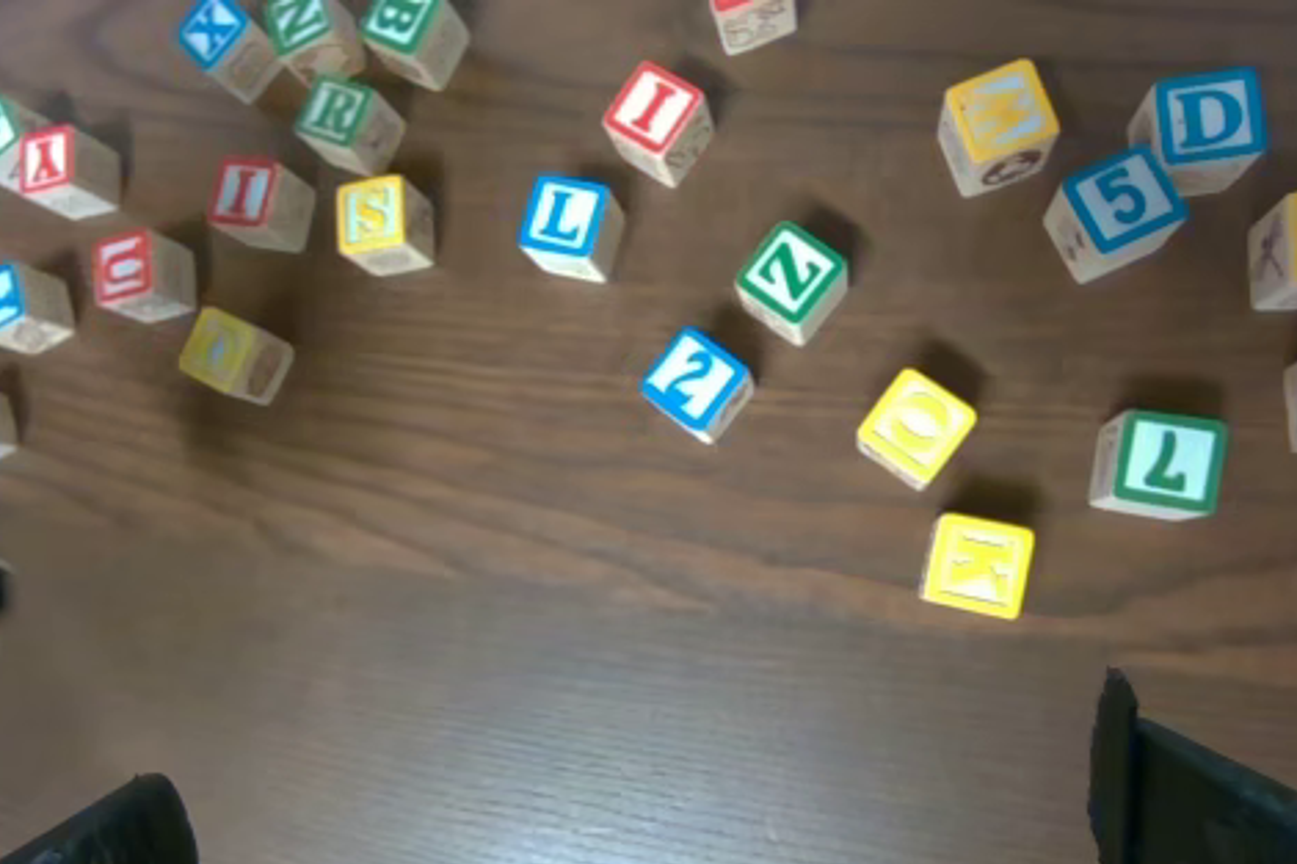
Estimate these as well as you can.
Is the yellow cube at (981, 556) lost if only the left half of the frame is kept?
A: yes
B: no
A

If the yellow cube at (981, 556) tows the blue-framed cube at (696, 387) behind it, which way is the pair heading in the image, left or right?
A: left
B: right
B

